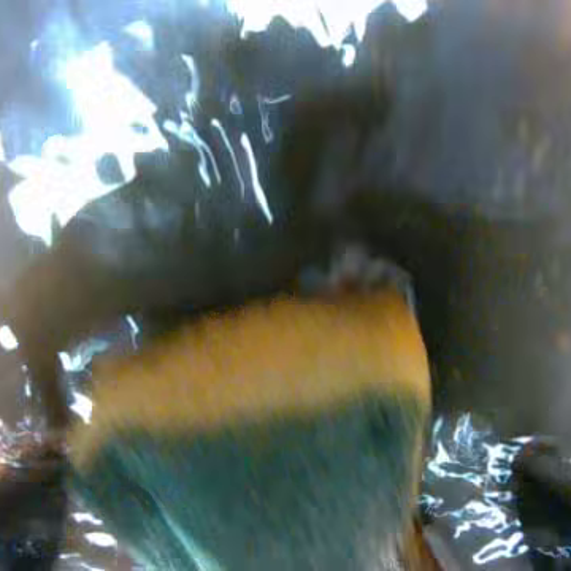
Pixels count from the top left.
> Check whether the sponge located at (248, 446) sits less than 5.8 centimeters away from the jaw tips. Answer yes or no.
yes
